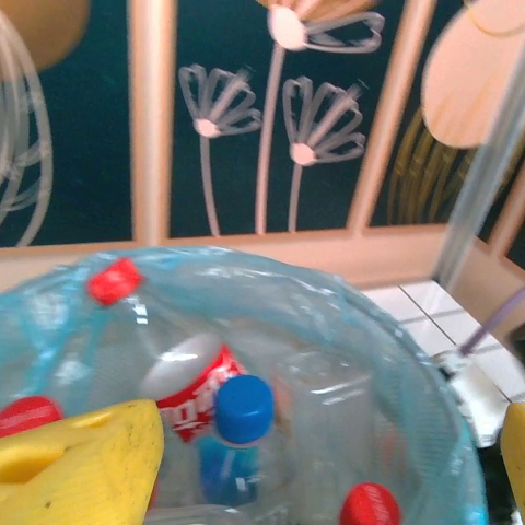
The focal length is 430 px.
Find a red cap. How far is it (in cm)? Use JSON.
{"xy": [370, 503], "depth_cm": 21.6}
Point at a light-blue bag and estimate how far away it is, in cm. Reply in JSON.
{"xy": [27, 323], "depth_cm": 24.6}
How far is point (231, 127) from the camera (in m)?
0.57
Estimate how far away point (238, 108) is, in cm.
56.6
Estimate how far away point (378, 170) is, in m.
0.73
